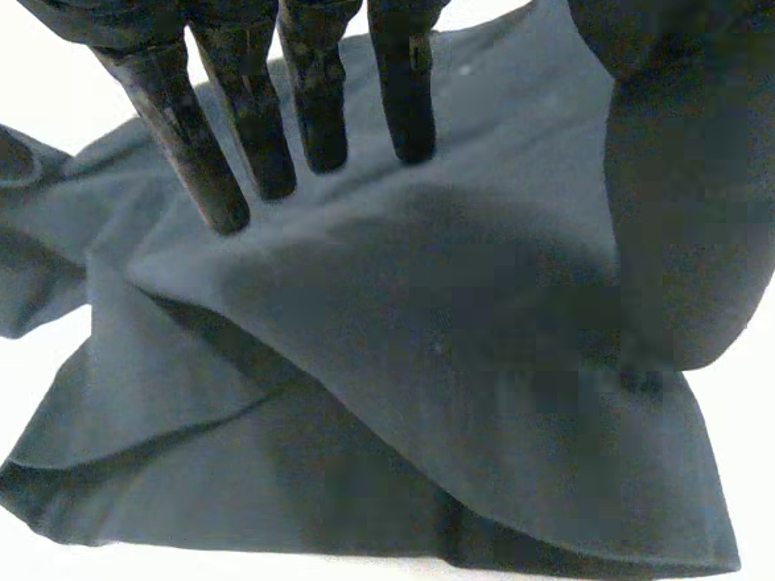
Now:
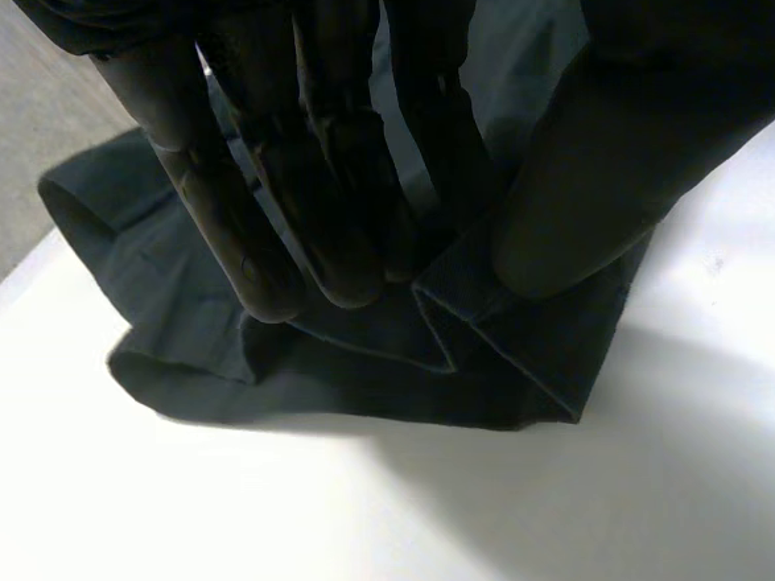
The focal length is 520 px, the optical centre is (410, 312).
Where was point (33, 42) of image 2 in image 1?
out of view
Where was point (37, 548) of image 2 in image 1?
out of view
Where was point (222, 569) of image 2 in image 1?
out of view
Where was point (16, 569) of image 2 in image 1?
out of view
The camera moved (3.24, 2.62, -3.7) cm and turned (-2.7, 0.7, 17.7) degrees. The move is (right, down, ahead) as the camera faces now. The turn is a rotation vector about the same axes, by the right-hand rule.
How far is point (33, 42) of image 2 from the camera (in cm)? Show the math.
Match in image 1: out of view, so can't triangulate
Depth ≈ 61.7 cm
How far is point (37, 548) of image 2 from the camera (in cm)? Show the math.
Match in image 1: out of view, so can't triangulate
Depth ≈ 23.4 cm
